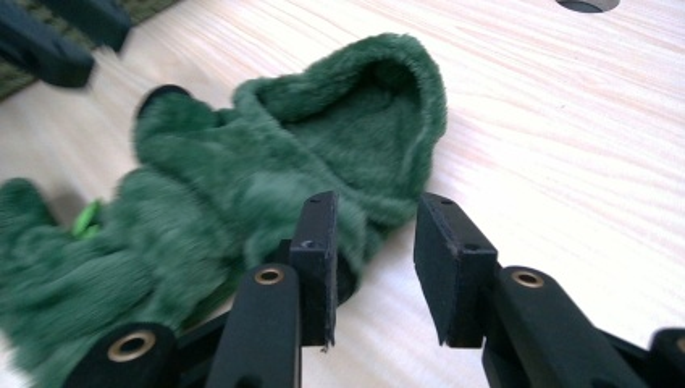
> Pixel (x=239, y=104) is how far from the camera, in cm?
20.3 centimeters
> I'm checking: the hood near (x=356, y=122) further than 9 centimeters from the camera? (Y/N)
Y
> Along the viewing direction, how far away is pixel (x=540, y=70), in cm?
24.5 centimeters
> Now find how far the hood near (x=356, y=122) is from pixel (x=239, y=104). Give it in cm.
6.9 centimeters
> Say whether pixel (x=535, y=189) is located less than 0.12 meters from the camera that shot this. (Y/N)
N
